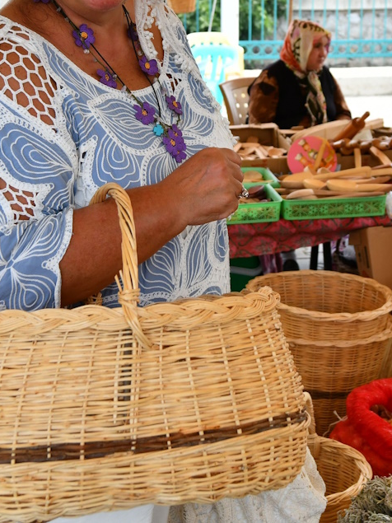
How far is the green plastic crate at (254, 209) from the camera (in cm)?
345.3
